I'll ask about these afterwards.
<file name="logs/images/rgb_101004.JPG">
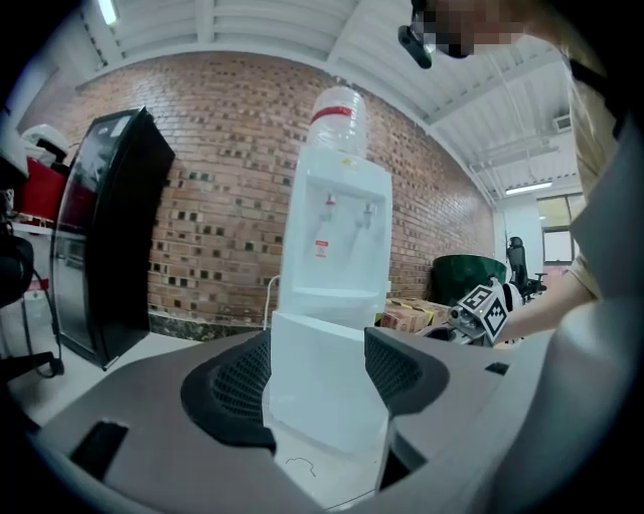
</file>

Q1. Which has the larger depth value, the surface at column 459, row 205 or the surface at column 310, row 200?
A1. The surface at column 459, row 205.

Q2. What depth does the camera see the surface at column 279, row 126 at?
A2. 834 millimeters.

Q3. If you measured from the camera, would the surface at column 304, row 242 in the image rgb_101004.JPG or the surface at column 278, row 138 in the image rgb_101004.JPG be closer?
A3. The surface at column 304, row 242 in the image rgb_101004.JPG.

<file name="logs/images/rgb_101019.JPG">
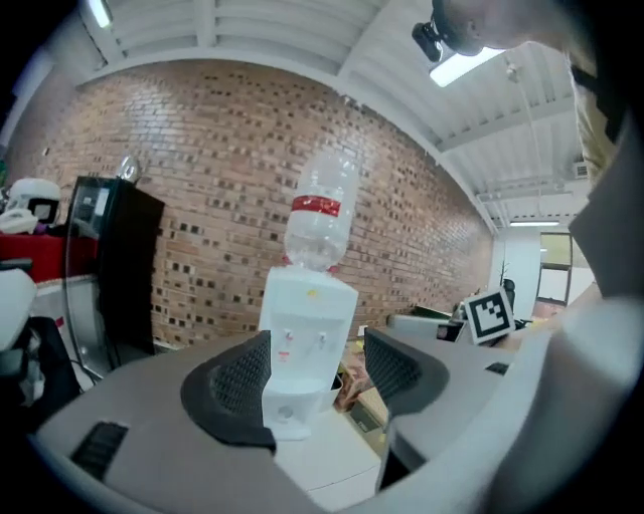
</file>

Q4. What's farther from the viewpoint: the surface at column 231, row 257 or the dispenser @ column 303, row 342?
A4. The surface at column 231, row 257.

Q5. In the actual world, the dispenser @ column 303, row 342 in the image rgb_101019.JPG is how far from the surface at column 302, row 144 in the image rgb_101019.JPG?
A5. 1172 millimeters.

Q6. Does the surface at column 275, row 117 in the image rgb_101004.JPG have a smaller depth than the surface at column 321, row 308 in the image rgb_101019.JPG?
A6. No.

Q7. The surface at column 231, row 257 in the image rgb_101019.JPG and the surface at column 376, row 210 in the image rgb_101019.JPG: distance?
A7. 1129 millimeters.

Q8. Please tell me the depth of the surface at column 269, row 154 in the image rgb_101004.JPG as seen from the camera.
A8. 822 millimeters.

